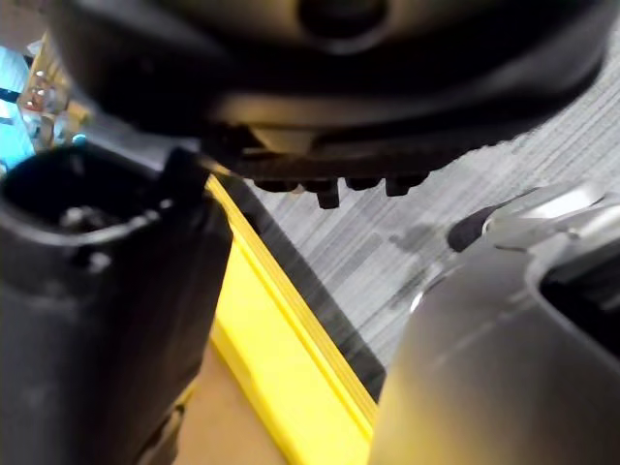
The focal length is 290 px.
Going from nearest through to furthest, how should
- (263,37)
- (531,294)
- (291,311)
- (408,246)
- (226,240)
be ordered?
1. (263,37)
2. (226,240)
3. (531,294)
4. (291,311)
5. (408,246)

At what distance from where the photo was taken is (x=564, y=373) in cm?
13.3

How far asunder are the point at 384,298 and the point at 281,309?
26.5 cm

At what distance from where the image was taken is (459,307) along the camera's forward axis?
0.496ft

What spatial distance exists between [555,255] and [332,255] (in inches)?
24.52

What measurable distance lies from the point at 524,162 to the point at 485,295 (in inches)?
21.31

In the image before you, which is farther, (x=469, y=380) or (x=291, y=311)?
(x=291, y=311)

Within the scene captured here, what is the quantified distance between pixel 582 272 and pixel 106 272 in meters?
0.17

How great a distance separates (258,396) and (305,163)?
62.5cm

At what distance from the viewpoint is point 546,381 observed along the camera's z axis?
0.14m

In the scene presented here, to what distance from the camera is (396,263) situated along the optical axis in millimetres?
683

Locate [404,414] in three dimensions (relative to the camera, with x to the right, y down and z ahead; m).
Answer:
(0.039, 0.079, 0.132)

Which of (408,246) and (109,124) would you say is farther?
(408,246)

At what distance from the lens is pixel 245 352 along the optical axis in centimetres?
60.5

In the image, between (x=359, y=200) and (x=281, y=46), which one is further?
(x=359, y=200)

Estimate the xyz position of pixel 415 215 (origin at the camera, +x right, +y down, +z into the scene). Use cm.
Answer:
(22.0, -5.0, 65.9)

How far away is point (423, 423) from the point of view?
0.396 ft

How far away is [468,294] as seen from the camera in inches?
6.09

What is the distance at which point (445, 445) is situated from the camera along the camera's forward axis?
12.3 centimetres

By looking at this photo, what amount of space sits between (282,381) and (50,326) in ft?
1.95

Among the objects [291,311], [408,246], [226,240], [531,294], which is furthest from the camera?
[408,246]

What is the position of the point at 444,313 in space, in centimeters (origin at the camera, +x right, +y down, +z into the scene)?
(6.7, 4.0, 15.5)

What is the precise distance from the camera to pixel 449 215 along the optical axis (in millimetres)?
625
